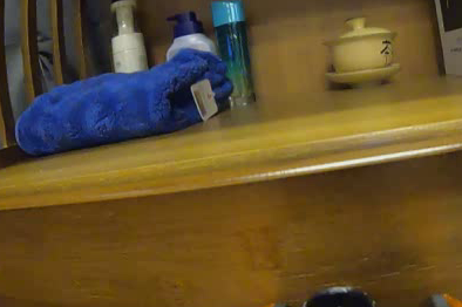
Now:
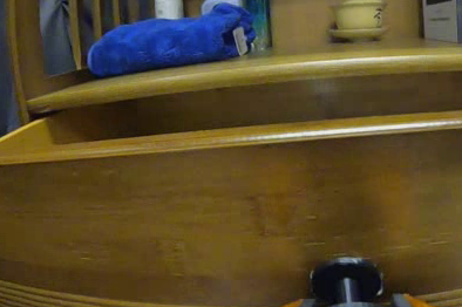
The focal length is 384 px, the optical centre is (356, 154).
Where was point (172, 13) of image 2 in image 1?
[133, 64]
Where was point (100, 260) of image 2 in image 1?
moved
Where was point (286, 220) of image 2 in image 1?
moved
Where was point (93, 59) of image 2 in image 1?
[20, 133]
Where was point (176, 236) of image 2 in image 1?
moved
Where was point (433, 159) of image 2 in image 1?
moved
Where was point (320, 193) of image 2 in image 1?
moved
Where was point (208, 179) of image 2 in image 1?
moved
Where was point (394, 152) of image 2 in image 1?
moved
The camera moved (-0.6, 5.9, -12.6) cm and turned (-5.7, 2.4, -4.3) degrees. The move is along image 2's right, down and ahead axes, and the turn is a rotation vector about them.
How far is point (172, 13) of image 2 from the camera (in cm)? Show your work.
Match in image 1: (133, 64)
Lens distortion: too large to triangulate
Depth by eye ~ 56.7 cm
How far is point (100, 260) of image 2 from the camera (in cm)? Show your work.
Match in image 1: it moved, so can't triangulate
Depth by eye ~ 13.8 cm
